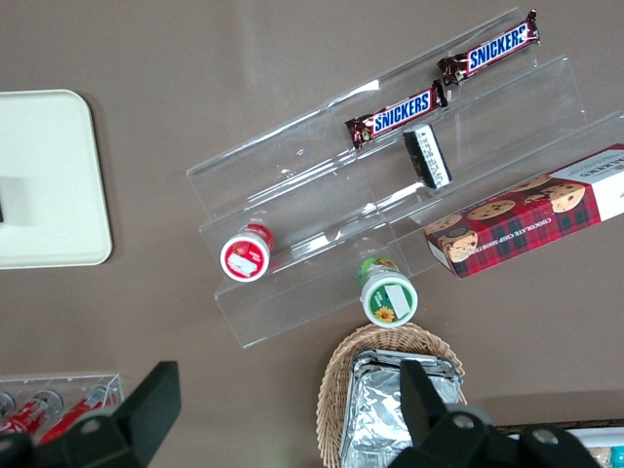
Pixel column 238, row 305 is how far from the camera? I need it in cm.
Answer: Its depth is about 50.0 cm.
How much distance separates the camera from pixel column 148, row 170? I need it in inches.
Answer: I'd estimate 22.4 in.
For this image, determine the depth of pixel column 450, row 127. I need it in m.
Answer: About 0.552 m from the camera.
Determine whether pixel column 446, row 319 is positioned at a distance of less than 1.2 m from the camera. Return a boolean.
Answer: true
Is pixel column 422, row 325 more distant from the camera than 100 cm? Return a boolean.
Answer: false
